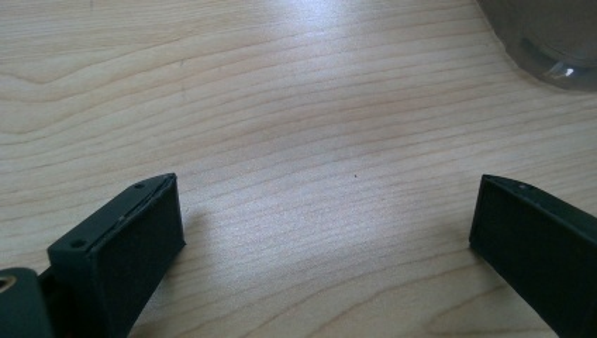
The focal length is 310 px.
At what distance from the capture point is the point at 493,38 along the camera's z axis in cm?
13.8

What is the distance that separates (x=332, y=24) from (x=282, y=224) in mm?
98

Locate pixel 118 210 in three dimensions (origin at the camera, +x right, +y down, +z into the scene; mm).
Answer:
(-39, 9, 65)

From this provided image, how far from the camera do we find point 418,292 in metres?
0.090

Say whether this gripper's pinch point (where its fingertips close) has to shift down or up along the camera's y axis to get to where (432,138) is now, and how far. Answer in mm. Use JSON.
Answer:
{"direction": "up", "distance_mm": 19}

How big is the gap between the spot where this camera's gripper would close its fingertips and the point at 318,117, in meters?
0.028

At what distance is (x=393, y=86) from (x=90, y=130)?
12.0 centimetres

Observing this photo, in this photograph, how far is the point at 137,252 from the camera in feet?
0.213

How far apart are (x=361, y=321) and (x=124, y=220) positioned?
0.222 feet

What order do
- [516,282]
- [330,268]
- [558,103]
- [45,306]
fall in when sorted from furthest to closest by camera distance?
[558,103], [330,268], [516,282], [45,306]

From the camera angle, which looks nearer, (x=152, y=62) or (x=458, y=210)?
(x=458, y=210)

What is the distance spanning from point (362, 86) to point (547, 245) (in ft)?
0.278

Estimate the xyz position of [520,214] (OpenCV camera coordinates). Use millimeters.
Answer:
(49, 10, 67)

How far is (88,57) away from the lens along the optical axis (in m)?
0.133

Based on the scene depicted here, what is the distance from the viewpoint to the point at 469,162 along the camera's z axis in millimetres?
110

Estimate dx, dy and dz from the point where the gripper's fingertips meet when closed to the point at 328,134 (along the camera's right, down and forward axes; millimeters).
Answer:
(2, -20, 2)

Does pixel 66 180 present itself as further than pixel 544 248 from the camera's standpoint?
Yes

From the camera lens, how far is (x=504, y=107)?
0.396 ft

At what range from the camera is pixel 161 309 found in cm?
8.8

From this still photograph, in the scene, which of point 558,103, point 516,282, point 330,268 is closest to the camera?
point 516,282

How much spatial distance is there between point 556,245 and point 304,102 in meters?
0.089

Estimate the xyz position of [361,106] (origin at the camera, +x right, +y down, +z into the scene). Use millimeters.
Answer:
(25, -25, 121)

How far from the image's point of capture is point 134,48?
135 millimetres

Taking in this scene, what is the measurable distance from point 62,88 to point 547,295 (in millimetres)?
172

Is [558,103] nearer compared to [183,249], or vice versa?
[183,249]

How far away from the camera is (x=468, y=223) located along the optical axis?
0.328ft

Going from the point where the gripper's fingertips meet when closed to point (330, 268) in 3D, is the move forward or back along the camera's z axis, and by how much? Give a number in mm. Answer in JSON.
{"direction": "back", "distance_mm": 20}
